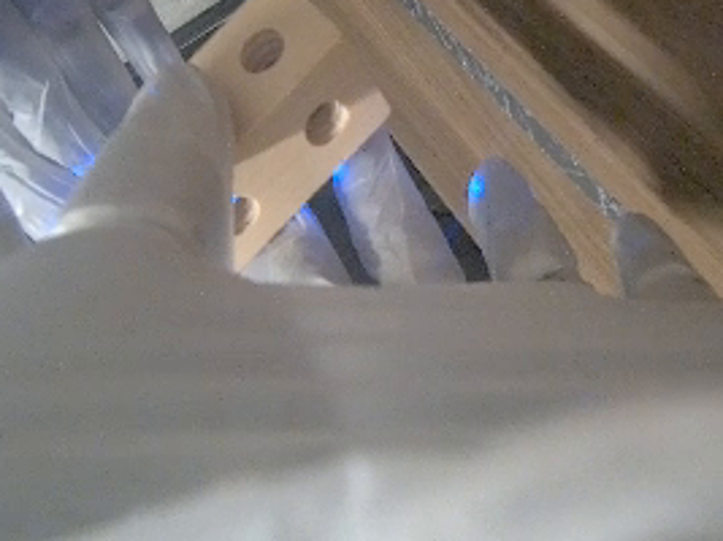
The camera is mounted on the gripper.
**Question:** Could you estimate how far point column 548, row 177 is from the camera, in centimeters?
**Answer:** The depth is 28.1 cm.

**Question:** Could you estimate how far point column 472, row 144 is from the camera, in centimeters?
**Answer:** The depth is 36.1 cm.

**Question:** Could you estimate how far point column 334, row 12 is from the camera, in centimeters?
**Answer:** The depth is 50.3 cm.

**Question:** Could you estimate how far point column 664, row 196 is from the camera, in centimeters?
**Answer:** The depth is 19.3 cm.

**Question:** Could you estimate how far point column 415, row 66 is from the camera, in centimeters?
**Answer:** The depth is 37.4 cm.

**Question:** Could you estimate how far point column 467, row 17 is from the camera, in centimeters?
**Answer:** The depth is 26.0 cm.

